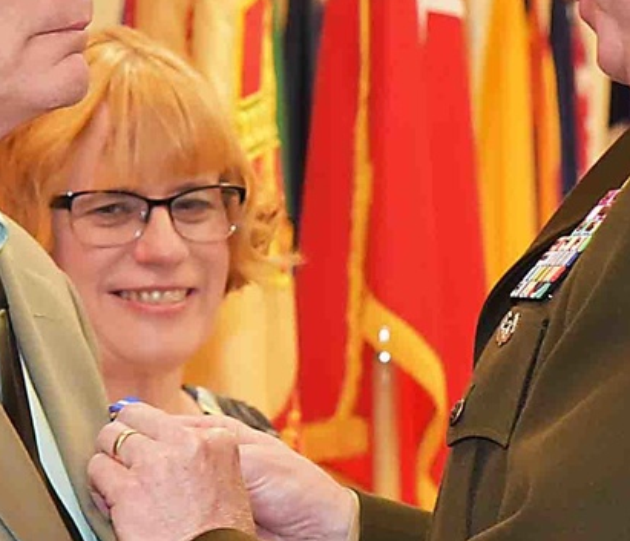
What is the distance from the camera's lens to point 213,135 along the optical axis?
2.58 metres

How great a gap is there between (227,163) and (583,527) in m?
1.46

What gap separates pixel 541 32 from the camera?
5.01 m

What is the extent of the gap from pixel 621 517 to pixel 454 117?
10.0 ft

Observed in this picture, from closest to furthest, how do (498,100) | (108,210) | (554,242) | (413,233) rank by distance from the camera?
(554,242) → (108,210) → (413,233) → (498,100)

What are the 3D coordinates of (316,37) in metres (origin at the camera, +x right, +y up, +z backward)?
(0.00, 0.56, -4.49)

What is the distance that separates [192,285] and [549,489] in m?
1.41

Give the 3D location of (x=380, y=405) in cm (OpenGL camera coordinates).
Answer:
(14, -29, -407)

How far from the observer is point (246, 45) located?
11.2 feet

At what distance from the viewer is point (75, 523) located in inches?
65.8

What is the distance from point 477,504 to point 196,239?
1.27 m

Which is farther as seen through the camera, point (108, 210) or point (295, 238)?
point (295, 238)

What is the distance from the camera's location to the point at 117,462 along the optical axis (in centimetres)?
158

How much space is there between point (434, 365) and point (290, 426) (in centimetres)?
53

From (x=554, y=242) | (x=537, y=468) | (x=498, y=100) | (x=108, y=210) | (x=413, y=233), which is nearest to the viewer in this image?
(x=537, y=468)

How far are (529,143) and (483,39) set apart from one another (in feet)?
2.13

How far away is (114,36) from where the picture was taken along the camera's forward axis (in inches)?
103

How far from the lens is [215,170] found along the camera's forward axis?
8.51 ft

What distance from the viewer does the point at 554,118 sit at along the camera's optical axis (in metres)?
5.02

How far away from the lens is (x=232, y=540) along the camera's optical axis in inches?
58.3

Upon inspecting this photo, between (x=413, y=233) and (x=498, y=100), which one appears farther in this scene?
(x=498, y=100)

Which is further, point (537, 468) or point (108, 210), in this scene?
point (108, 210)

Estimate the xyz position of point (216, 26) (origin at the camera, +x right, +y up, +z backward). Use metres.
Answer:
(-0.18, 0.44, -3.36)
